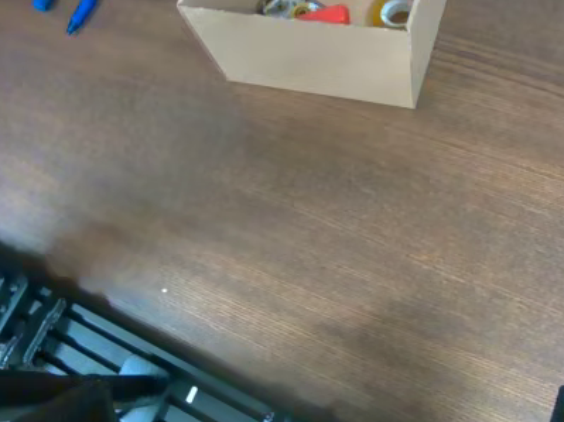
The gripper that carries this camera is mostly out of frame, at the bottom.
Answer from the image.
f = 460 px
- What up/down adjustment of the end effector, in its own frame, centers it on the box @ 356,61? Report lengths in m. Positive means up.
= 0.047
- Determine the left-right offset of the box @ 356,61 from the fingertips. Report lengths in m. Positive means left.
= -0.015
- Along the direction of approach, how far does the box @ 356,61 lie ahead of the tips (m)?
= 0.310
